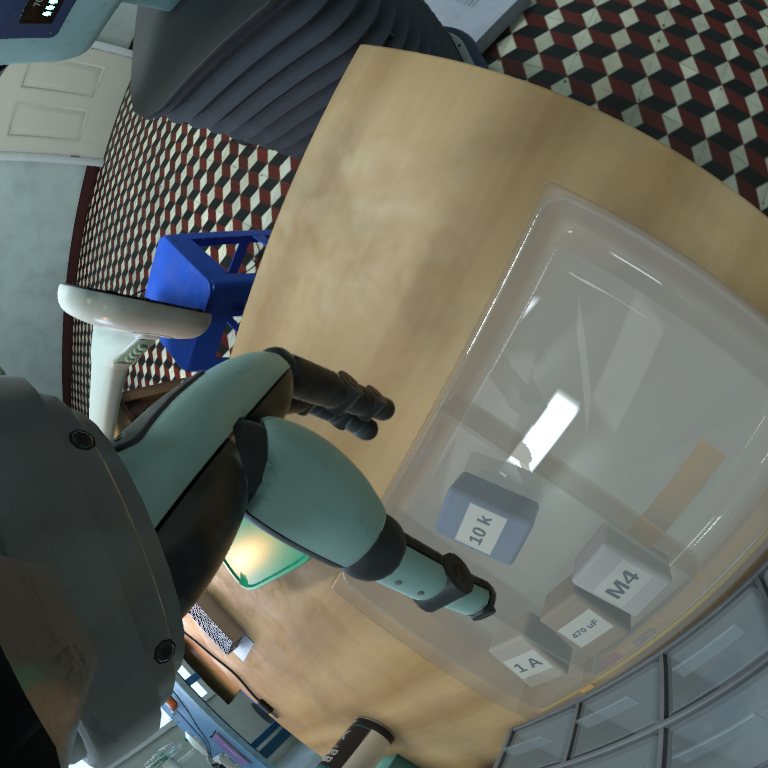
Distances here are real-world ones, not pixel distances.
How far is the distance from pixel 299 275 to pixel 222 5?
0.31 m

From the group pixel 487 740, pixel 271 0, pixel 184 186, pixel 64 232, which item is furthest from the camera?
pixel 64 232

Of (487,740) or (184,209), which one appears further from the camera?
(184,209)

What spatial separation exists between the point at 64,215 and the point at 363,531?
339.3cm

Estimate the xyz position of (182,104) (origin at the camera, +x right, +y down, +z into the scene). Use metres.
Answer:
(-0.228, -0.317, 0.316)

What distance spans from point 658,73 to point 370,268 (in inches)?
42.18

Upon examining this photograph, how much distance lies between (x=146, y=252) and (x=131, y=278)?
0.25 m

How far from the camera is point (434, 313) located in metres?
0.25

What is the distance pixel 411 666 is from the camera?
0.33 meters

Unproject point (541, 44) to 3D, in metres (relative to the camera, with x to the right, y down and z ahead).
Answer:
(0.436, -0.940, 0.714)

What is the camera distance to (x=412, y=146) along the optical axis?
232 millimetres

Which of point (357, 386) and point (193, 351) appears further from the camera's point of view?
point (193, 351)

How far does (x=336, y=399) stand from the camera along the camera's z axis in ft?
0.47

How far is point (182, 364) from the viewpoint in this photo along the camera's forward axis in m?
0.86

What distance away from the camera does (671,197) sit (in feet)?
0.53

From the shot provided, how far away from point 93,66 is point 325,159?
2.96 metres

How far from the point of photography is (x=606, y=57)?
64.2cm

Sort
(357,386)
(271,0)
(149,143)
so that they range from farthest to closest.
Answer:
(149,143), (271,0), (357,386)

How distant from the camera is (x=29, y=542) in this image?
24 millimetres

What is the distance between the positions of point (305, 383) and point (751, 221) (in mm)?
257

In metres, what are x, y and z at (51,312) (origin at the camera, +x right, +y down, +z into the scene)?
(-2.808, -0.604, 2.378)

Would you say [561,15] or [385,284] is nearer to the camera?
[385,284]

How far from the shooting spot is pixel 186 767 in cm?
142.2
